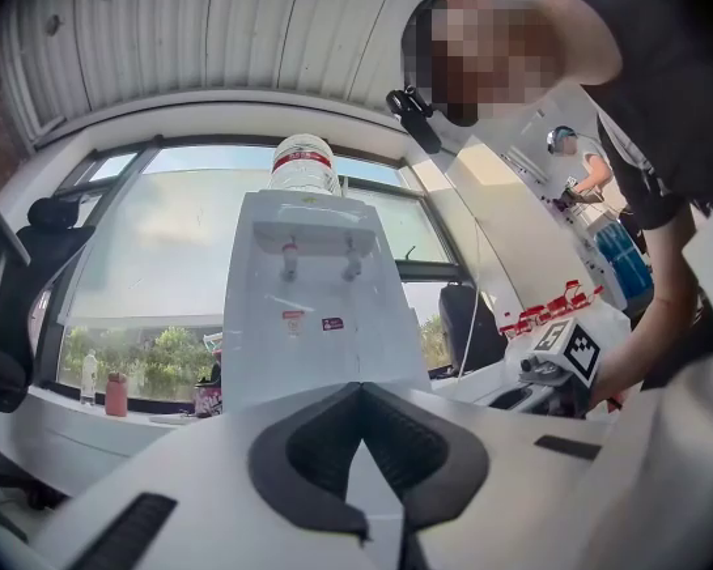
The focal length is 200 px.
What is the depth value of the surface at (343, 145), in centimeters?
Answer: about 179.3 centimeters
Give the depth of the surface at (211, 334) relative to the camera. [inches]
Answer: about 29.2 inches
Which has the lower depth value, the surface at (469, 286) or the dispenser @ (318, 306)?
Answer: the dispenser @ (318, 306)
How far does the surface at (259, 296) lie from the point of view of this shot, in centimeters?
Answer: about 28.0 centimeters
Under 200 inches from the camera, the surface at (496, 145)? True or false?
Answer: true
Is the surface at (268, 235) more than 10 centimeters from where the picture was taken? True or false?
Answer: true
